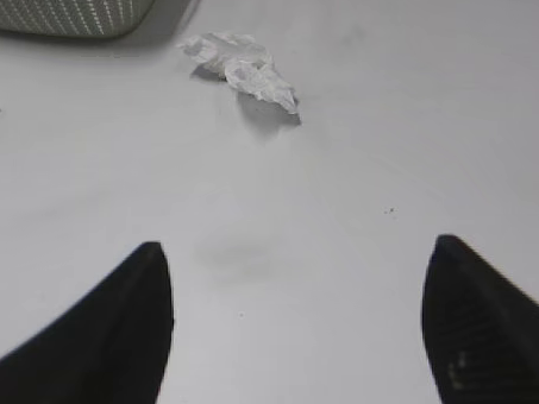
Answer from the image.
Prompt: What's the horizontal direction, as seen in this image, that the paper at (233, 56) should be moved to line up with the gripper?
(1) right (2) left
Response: (1)

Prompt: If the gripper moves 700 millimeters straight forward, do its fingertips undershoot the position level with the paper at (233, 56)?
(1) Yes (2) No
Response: (2)

